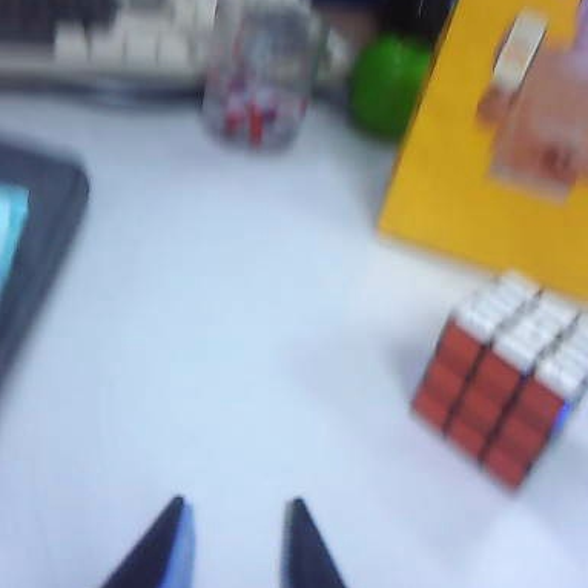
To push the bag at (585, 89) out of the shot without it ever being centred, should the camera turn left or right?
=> left
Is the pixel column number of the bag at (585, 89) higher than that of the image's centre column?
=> yes
